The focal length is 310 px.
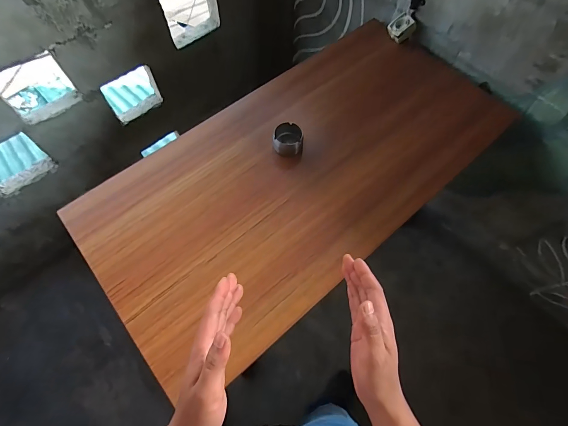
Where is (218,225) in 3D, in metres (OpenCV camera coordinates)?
(-0.167, 0.031, 0.792)

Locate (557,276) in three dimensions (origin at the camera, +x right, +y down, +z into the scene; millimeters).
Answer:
(1136, 262, 1288)

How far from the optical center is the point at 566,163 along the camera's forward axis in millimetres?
1009

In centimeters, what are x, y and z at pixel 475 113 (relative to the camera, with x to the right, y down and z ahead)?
(56.7, -29.5, 92.2)

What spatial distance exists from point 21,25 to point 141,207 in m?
0.698

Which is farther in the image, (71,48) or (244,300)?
(71,48)

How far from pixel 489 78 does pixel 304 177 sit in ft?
2.346

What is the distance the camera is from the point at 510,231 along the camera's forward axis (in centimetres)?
132.9

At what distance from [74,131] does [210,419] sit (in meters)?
1.338

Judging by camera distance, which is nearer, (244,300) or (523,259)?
(244,300)

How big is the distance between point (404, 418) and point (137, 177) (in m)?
0.811

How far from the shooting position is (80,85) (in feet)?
3.780

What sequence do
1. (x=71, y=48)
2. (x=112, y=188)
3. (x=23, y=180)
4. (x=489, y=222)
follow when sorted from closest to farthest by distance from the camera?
(x=112, y=188) → (x=71, y=48) → (x=23, y=180) → (x=489, y=222)

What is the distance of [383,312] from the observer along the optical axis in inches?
14.20

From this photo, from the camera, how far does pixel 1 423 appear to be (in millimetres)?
1239

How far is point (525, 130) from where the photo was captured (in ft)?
3.744

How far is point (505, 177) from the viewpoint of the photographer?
1257mm

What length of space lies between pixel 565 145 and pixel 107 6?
61.57 inches

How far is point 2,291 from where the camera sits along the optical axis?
1359mm

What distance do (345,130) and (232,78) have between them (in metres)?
0.930

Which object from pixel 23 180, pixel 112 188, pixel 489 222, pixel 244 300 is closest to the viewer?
pixel 244 300

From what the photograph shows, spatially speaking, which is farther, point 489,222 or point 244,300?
point 489,222

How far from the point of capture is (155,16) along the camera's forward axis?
1193mm
